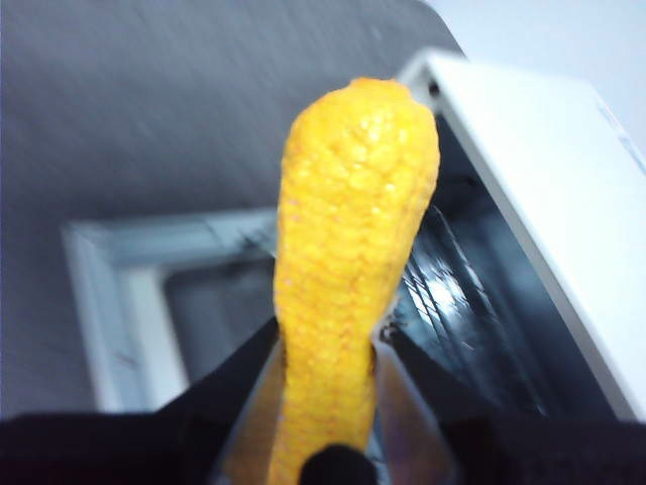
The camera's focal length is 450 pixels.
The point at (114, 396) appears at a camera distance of 23.1 centimeters.
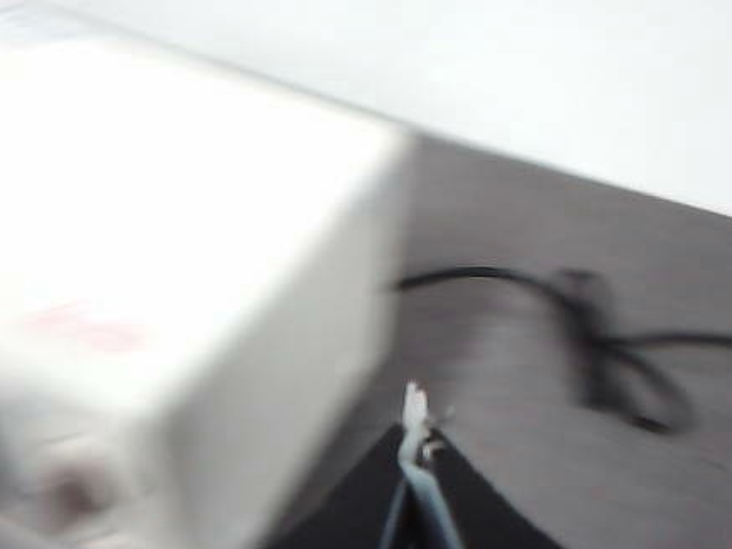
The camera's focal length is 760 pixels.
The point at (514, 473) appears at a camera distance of 47.6 centimeters.
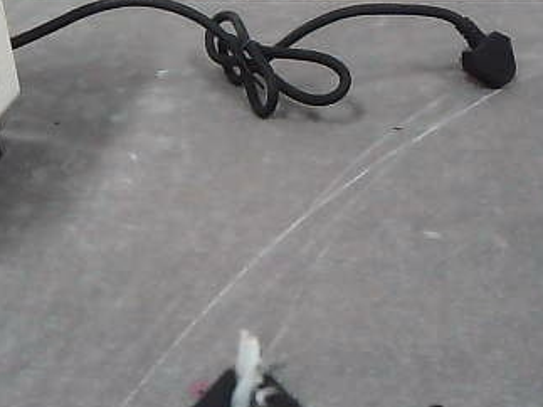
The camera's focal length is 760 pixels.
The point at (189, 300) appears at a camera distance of 33.6 centimeters.
